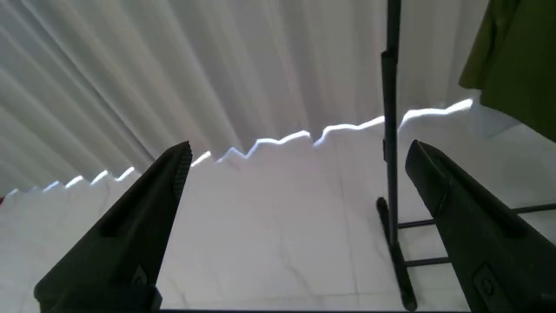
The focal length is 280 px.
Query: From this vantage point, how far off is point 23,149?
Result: Roughly 1625mm.
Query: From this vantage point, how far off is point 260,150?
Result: Roughly 1580mm.
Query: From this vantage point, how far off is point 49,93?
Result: Roughly 1340mm.
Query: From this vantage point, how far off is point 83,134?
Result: Roughly 1505mm.
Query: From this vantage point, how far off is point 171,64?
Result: Roughly 1206mm.
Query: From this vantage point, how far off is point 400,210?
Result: Roughly 1109mm.
